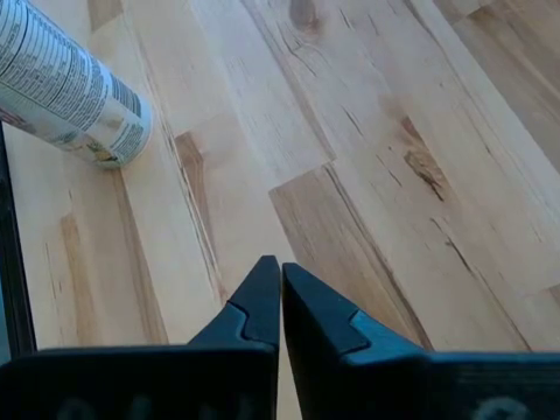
Relative to the camera, the point at (19, 135) is deeper than the point at (65, 328) by 0.051 m.
The point at (340, 153) sits 0.219 m from the camera.
The z-distance from the camera to the point at (530, 246) is 0.185 m.
The z-distance from the camera to the point at (244, 137) is 0.236 m.
